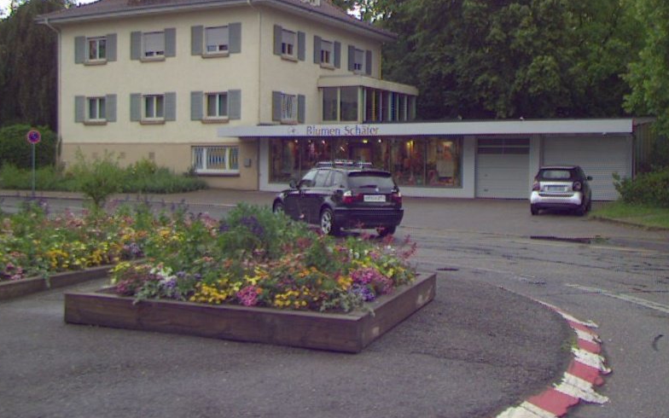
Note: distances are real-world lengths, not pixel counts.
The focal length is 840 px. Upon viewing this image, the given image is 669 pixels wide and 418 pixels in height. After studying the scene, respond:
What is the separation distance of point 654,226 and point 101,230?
16.4 m

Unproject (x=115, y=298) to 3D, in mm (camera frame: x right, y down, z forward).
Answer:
(-1744, 686, 6693)

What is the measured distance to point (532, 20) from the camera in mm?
47705

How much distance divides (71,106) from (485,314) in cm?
4243

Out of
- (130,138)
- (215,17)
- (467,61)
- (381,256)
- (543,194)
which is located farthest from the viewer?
(467,61)

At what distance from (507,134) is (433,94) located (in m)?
17.0

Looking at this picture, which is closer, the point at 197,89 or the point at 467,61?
the point at 197,89

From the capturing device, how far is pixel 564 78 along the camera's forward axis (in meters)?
48.2

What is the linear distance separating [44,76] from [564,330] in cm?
4622

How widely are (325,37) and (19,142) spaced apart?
60.0 ft

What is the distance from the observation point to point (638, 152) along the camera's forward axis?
115 ft

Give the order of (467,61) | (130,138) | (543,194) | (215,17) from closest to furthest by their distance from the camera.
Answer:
1. (543,194)
2. (215,17)
3. (130,138)
4. (467,61)

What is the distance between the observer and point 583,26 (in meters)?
49.6

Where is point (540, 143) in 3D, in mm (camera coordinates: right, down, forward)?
(8401, -2597, 34439)

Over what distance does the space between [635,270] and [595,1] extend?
44304 millimetres

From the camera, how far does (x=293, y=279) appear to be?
663 centimetres

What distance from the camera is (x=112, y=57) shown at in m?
44.8

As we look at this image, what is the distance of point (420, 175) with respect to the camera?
36.8 metres

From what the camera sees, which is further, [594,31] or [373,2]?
[373,2]

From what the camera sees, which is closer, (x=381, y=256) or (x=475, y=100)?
(x=381, y=256)

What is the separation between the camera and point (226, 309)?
6.36 metres

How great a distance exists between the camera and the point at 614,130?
33.1 metres

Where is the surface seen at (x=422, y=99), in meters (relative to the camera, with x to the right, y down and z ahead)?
(5.63, -6.77, 53.60)
